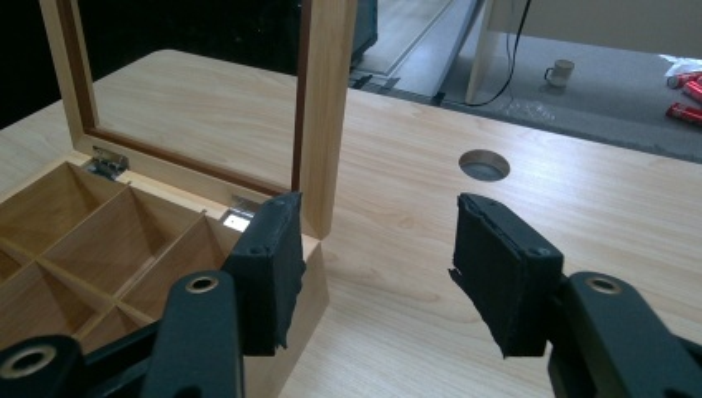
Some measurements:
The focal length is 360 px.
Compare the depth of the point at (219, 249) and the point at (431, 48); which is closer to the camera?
The nearer one is the point at (219, 249).
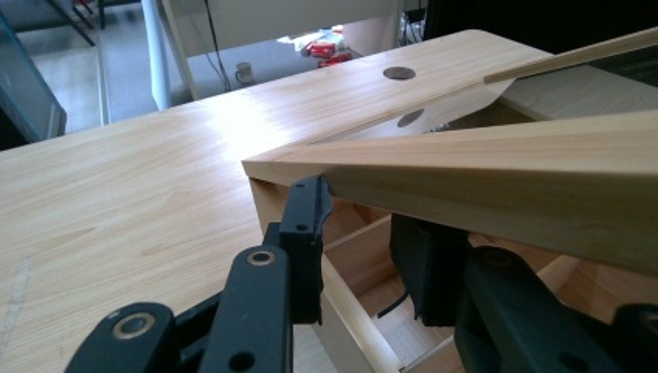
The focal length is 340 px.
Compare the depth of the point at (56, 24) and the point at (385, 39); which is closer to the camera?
The nearer one is the point at (385, 39).
